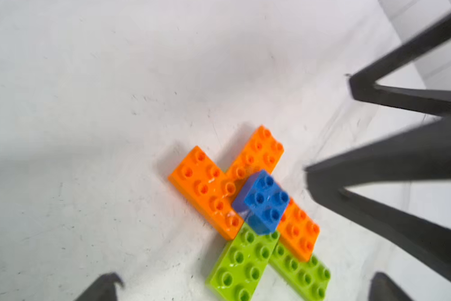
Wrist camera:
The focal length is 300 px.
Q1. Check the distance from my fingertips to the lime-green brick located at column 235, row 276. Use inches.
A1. 4.8

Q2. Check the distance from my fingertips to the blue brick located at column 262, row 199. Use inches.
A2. 5.2

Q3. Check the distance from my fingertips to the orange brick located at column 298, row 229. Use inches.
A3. 6.5

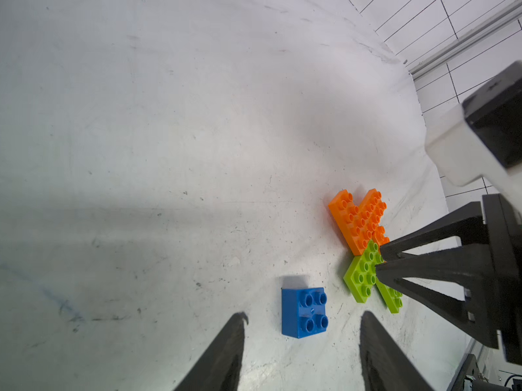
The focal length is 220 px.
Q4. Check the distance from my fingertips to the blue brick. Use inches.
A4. 3.2

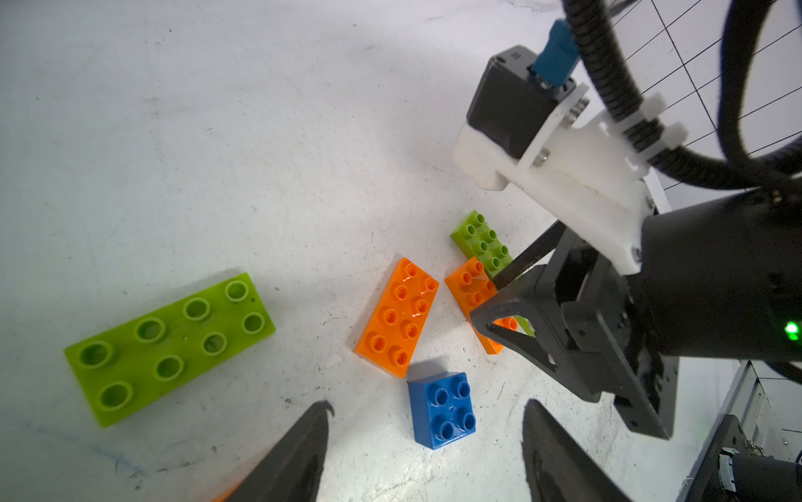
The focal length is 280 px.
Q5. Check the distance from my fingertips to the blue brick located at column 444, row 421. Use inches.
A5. 2.8

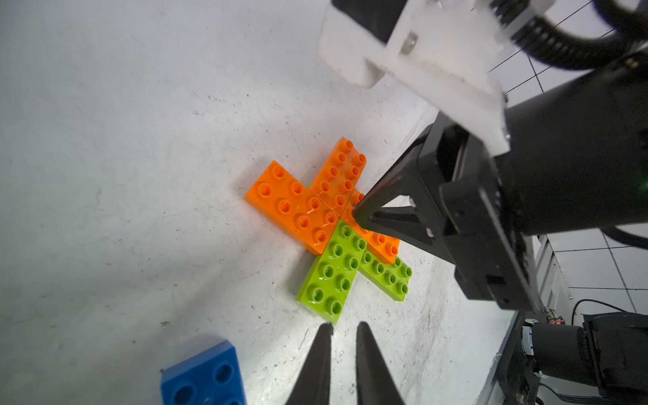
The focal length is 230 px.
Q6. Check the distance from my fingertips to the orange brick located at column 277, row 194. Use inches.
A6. 3.3

